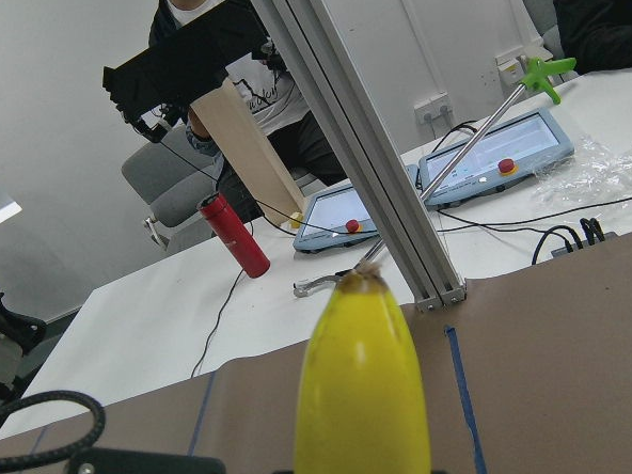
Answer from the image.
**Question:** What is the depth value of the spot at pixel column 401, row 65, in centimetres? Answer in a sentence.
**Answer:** The depth of the spot at pixel column 401, row 65 is 237.8 cm.

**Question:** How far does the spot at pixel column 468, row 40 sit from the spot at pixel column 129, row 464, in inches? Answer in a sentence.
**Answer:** As the crow flies, the spot at pixel column 129, row 464 to the spot at pixel column 468, row 40 is 96.6 in.

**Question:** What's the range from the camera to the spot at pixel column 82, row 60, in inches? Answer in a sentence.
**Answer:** The estimated depth of the spot at pixel column 82, row 60 from the camera is 95.4 in.

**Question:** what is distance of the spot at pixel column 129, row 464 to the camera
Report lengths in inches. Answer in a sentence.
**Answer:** From the lens, the spot at pixel column 129, row 464 is about 8.1 in away.

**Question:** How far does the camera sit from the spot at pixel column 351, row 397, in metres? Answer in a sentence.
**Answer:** Looking through the camera, the spot at pixel column 351, row 397 is about 0.129 m away.

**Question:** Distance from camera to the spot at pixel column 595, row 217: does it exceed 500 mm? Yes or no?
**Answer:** Yes

